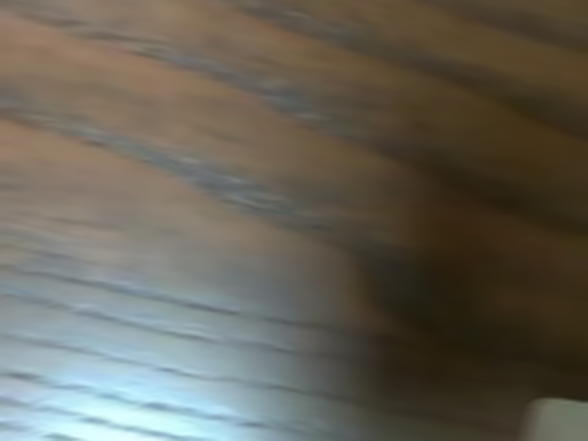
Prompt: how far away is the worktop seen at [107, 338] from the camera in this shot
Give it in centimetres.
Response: 12.4 cm

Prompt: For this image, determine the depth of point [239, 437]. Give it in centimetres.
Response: 12.2 cm

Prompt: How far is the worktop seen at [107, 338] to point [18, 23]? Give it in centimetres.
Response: 4.7 cm

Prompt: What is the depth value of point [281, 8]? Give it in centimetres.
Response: 11.8 cm

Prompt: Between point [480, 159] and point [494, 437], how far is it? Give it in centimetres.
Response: 4.2 cm

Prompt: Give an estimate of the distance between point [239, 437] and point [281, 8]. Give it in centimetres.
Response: 6.4 cm

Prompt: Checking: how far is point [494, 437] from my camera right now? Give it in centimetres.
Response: 11.7 cm

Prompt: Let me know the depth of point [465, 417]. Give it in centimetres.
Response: 11.7 cm

